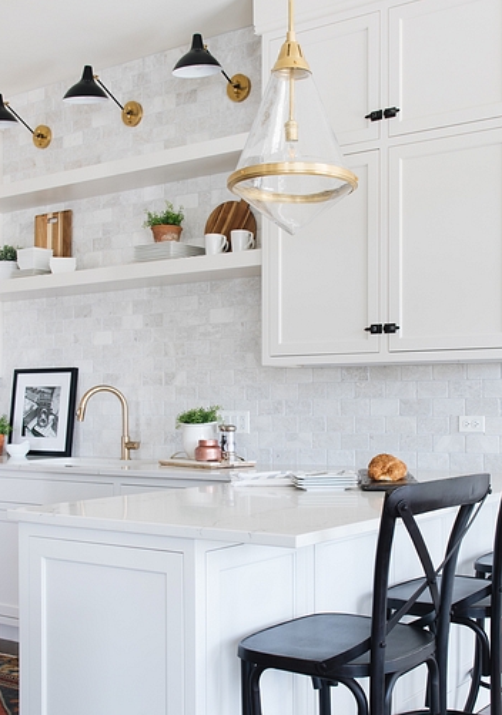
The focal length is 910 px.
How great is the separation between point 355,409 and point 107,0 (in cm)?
217

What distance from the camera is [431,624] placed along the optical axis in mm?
2228

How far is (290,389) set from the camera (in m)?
4.24

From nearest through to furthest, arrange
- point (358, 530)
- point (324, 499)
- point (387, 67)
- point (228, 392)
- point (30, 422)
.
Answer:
point (358, 530) → point (324, 499) → point (387, 67) → point (228, 392) → point (30, 422)

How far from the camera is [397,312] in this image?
357 cm

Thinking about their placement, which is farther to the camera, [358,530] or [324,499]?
[324,499]

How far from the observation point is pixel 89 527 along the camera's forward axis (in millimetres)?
2298

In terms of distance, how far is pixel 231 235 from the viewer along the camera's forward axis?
4232mm

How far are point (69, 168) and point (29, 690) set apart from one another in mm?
3428

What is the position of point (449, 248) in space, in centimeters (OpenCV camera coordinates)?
(76, -42, 345)

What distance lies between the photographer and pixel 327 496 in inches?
108

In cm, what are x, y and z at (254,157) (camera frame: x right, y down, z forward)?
(1, -57, 260)

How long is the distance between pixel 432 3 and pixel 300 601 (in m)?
2.37

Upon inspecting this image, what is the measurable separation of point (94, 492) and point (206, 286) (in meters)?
1.16

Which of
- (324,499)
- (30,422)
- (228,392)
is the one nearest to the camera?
(324,499)

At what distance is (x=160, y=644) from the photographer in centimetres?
217

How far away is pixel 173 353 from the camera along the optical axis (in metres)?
4.70

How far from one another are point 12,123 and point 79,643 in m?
3.33

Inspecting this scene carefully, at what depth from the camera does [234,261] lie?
13.6 feet

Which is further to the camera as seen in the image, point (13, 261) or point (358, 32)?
point (13, 261)

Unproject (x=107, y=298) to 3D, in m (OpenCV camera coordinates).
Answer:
(-0.78, -0.32, 5.02)

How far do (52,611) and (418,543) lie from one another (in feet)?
3.39

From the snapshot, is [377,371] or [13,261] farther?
[13,261]
